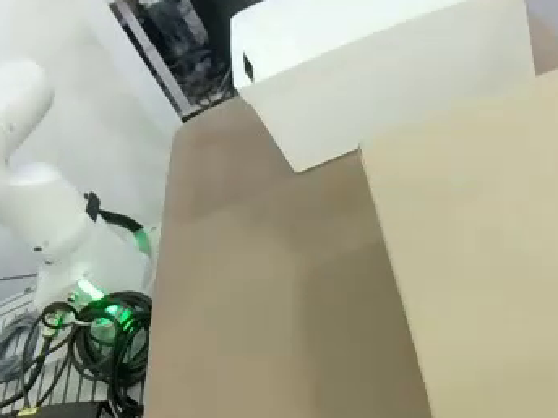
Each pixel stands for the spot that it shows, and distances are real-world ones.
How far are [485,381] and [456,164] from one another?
0.18 m

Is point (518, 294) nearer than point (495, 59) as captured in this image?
Yes

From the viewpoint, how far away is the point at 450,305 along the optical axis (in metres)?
0.33

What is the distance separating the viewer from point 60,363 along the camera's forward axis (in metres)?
0.84

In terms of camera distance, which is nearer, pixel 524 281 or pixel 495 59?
pixel 524 281

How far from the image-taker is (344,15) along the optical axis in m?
0.84

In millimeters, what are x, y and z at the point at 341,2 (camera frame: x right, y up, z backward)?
(89, 309, -842)

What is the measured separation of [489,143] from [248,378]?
295 mm

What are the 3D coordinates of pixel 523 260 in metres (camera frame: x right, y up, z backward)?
(0.145, -0.027, -0.330)

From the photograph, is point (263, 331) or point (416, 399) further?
point (263, 331)

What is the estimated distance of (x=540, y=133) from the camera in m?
0.40

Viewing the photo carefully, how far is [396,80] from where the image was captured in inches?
24.25

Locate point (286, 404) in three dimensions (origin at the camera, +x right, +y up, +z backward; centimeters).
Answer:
(0.5, -16.6, -48.5)

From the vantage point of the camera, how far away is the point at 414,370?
445 millimetres

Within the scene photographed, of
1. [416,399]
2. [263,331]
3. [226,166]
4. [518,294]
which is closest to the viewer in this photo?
[518,294]

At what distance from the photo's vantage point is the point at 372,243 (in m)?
0.57

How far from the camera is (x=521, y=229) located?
0.35 m

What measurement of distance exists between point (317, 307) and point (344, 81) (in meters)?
0.24

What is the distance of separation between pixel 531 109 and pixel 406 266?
0.17m

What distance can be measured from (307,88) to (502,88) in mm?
217

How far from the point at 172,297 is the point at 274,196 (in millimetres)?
169

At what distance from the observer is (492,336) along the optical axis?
0.30 meters

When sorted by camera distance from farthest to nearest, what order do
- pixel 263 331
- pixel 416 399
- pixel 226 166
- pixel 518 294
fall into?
pixel 226 166
pixel 263 331
pixel 416 399
pixel 518 294
